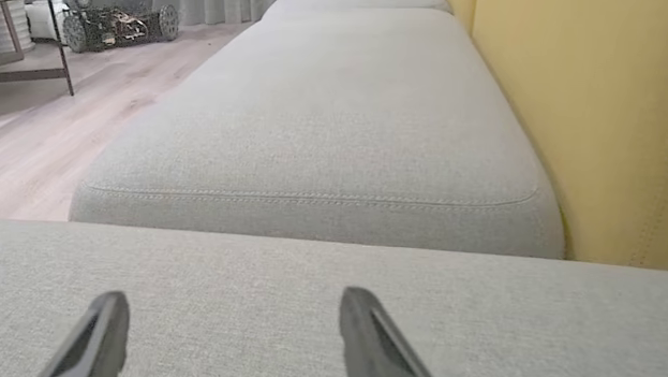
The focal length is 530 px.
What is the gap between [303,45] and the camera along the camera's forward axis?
109.7 cm

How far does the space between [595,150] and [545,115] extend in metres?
0.163

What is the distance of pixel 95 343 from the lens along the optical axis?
83 millimetres

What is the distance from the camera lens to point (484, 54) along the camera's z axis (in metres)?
1.226

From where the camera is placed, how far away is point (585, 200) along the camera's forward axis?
0.591 metres

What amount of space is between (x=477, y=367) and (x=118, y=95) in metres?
2.257

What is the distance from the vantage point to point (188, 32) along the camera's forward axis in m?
3.467

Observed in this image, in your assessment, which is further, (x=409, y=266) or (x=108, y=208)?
(x=108, y=208)

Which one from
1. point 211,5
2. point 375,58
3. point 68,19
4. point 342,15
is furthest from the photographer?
point 211,5

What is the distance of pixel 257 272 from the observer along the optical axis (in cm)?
36.2

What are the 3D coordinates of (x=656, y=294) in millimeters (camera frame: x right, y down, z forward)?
(195, 67, 358)

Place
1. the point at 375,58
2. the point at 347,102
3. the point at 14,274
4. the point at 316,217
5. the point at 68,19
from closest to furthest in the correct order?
the point at 14,274 < the point at 316,217 < the point at 347,102 < the point at 375,58 < the point at 68,19

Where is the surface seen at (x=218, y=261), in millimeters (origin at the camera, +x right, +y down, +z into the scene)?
(-84, 52, 373)

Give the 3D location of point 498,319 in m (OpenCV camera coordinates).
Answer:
(0.092, 0.075, 0.317)

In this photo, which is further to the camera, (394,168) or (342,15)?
(342,15)

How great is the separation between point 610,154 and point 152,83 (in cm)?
216.9

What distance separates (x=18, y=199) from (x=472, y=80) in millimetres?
1147

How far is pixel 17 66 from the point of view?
2860 millimetres

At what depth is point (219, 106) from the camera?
0.743 metres

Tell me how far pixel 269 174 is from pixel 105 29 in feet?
9.835

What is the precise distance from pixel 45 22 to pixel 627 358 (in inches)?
149.51

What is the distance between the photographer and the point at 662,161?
0.499m

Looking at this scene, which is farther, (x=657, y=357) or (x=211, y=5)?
(x=211, y=5)
